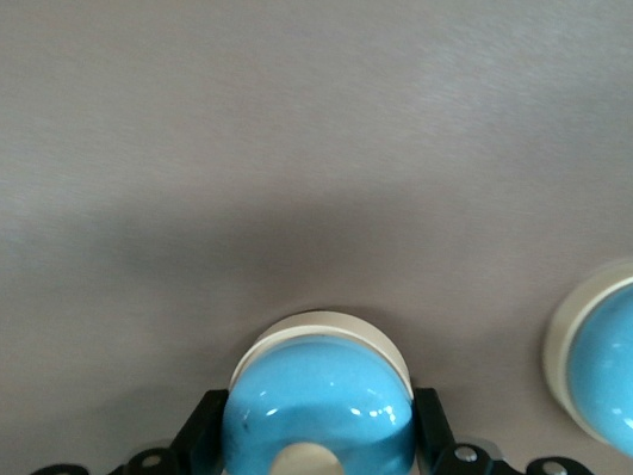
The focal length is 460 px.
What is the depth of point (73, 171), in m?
0.150
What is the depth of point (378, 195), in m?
0.151
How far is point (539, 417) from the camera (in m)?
0.162
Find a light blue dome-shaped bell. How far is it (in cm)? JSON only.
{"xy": [317, 435], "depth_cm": 12.0}
